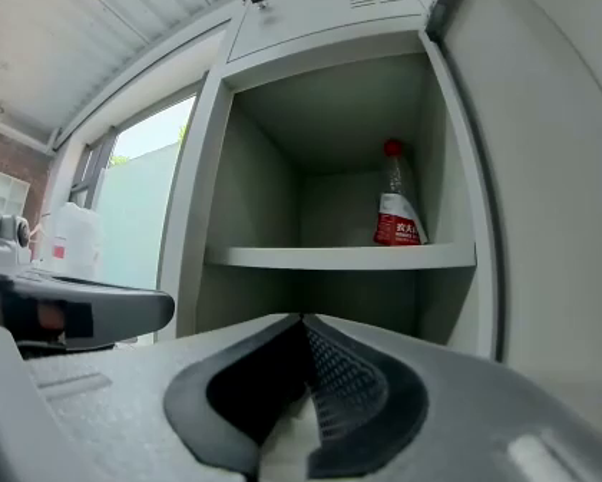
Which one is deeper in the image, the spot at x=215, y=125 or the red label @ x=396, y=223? The red label @ x=396, y=223
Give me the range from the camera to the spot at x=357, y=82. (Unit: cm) Roughly 25.2 cm
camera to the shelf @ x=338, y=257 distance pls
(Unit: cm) Roughly 20.2 cm
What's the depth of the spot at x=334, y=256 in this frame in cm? Roughly 20.3 cm
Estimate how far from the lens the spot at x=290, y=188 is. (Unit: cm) Roughly 51.2 cm
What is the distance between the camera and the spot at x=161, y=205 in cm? Roughly 135.3 cm
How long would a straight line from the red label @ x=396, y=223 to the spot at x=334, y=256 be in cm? Roughly 19.0 cm
